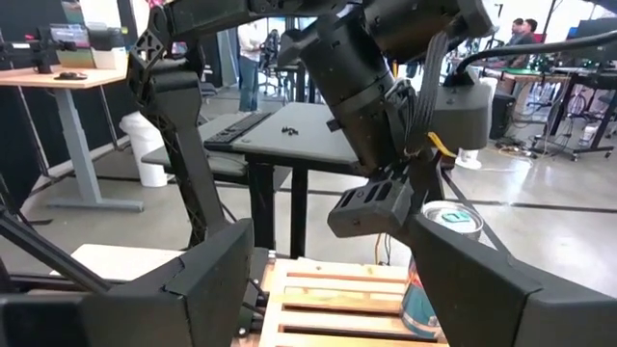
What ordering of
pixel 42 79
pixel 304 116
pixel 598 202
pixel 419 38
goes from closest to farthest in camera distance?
pixel 419 38 → pixel 304 116 → pixel 42 79 → pixel 598 202

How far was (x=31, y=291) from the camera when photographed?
551 millimetres

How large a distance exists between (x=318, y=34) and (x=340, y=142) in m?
0.698

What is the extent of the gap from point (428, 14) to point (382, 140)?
92 mm

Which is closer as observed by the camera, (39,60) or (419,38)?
(419,38)

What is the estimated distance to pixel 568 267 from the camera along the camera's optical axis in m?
1.906

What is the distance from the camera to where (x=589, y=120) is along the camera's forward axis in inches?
154.59

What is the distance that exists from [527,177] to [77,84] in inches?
146.73

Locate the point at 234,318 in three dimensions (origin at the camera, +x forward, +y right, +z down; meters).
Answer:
(0.086, -0.020, 0.040)

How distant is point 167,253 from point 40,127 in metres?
2.691

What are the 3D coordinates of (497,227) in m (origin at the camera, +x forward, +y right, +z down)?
(2.271, 1.404, 0.391)

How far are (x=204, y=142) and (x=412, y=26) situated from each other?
0.922m

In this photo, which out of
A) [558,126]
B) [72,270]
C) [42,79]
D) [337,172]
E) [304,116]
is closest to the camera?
[72,270]

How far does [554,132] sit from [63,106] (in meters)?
5.069

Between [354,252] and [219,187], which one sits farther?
[219,187]

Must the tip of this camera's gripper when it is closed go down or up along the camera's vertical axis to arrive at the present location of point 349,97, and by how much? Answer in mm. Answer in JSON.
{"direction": "up", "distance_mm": 77}

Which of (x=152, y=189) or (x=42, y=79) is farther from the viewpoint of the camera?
(x=152, y=189)

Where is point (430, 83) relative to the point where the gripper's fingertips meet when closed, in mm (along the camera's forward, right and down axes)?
(100, 73, -80)

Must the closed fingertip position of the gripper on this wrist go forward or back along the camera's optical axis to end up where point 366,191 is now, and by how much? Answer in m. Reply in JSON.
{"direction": "forward", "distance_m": 0.115}

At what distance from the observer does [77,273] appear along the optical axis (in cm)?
47.7

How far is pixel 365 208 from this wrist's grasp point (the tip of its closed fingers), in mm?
103

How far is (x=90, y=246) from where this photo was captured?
0.681 metres

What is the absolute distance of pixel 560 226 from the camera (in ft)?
7.608

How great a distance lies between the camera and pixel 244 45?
13.108ft

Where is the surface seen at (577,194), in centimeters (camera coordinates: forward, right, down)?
(278.4, 244.5, 17.8)

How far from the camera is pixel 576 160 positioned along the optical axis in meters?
3.513

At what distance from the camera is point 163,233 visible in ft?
6.682
